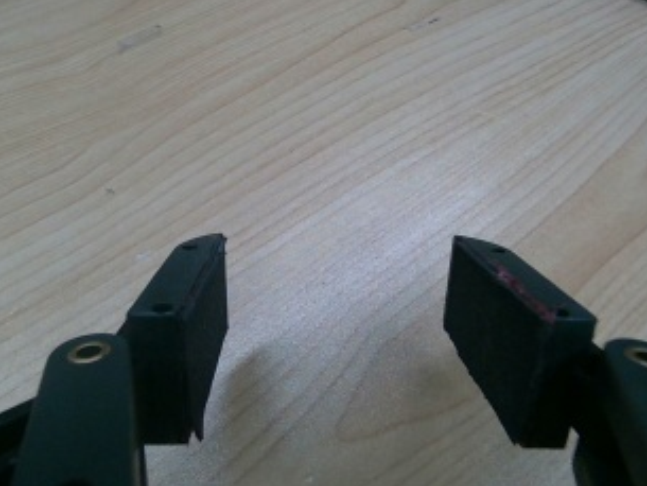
**I want the one farther from the camera, the spot at (293, 134) or the spot at (450, 321).
A. the spot at (293, 134)
B. the spot at (450, 321)**
A

**I want the one farther from the camera, the spot at (408, 24) or the spot at (541, 338).
A. the spot at (408, 24)
B. the spot at (541, 338)**
A

**How far off is the spot at (482, 406) from whoever took this picture?
A. 69 mm
B. 109 mm
C. 172 mm
D. 44 mm**
B

**How far from the spot at (482, 406) is the spot at (399, 340) (millimetres)?**
24 mm

**Say whether the spot at (240, 472) is located less than 50 mm from the camera that shot this.
A. No
B. Yes**
A

**Is the spot at (399, 340) more than 200 mm from where the picture was taken?
A. Yes
B. No**
B

**Let me check the distance from the spot at (408, 24) to the spot at (541, 338).
A. 103 mm
B. 295 mm
C. 174 mm**
C

